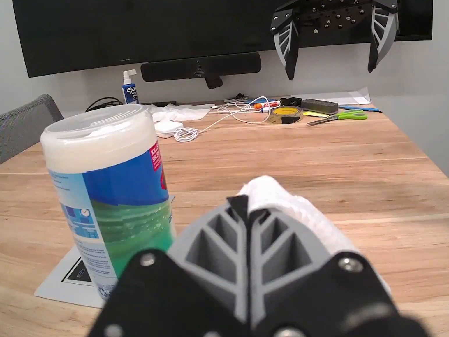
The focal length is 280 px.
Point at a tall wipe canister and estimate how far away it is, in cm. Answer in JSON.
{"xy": [102, 156], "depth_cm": 22.8}
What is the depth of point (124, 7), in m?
1.017
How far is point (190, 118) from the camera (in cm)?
100.3
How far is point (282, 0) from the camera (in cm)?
96.9
